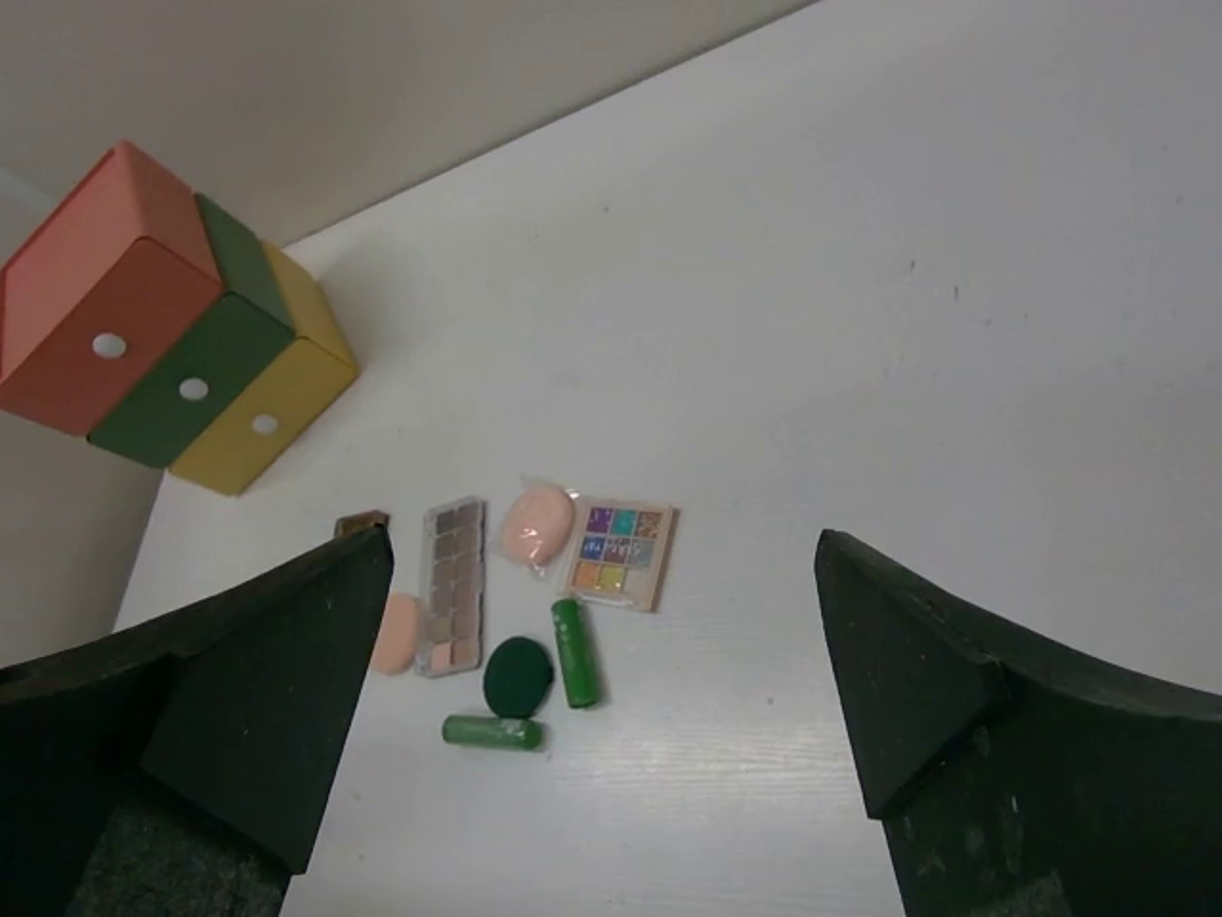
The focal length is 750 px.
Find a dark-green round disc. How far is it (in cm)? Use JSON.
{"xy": [520, 673], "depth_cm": 48.6}
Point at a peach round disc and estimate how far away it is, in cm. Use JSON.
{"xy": [392, 658], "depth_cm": 54.5}
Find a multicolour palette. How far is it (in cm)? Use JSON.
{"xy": [621, 549], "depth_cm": 49.0}
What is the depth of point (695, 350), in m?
0.533
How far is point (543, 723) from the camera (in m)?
0.472
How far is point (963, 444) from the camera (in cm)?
41.4
